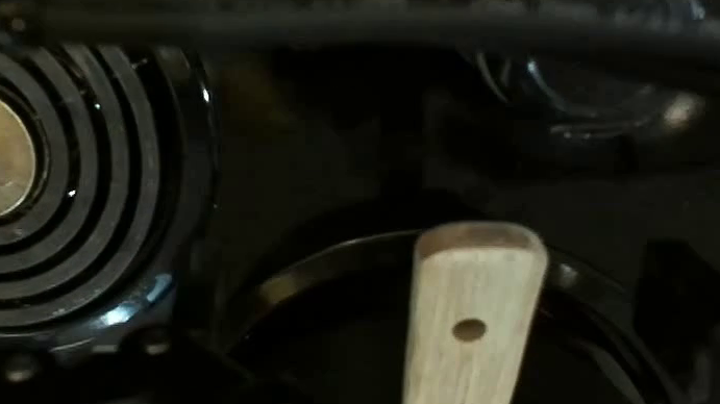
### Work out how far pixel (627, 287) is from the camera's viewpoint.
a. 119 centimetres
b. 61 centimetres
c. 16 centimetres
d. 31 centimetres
d. 31 centimetres

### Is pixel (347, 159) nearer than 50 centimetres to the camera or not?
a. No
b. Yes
b. Yes

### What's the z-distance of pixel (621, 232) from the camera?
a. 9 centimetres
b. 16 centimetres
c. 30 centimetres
c. 30 centimetres

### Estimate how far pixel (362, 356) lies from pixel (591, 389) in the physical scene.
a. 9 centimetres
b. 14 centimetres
a. 9 centimetres

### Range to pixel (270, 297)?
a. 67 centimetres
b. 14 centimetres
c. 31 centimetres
c. 31 centimetres

